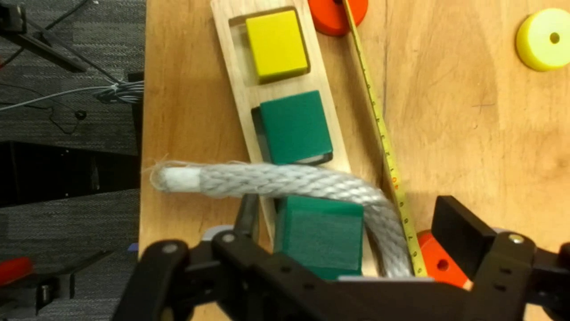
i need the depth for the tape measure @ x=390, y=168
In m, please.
0.187 m

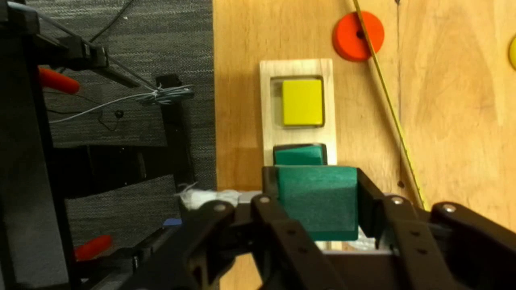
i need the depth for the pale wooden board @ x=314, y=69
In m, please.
0.215 m

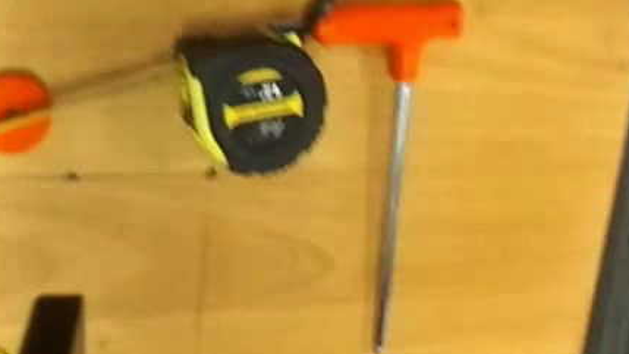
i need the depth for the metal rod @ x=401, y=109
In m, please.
0.524 m

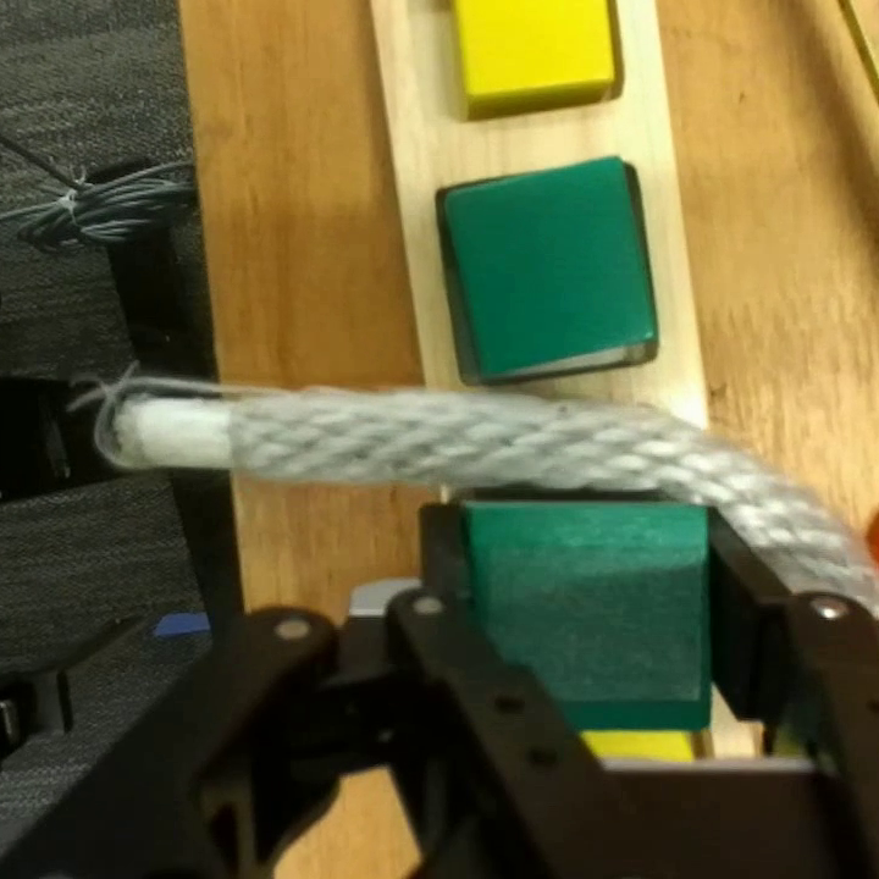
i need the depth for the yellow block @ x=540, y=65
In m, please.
0.164 m

